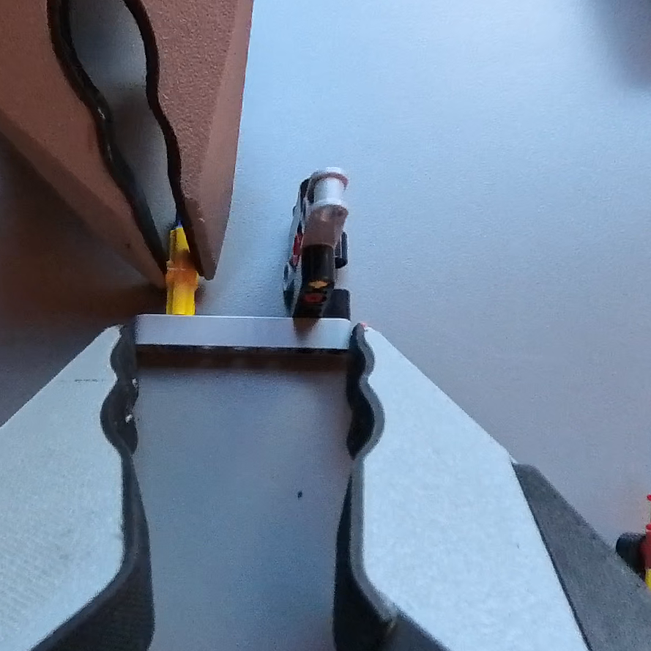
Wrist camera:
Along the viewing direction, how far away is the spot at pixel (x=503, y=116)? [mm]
It's 188 millimeters away.
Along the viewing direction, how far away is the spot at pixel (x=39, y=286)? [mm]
It's 149 millimeters away.
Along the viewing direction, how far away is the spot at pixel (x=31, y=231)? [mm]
It's 154 millimeters away.
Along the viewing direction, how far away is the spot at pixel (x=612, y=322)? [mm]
It's 170 millimeters away.
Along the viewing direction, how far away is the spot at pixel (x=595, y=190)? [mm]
It's 184 millimeters away.
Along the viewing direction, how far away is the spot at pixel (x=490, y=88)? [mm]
It's 191 millimeters away.
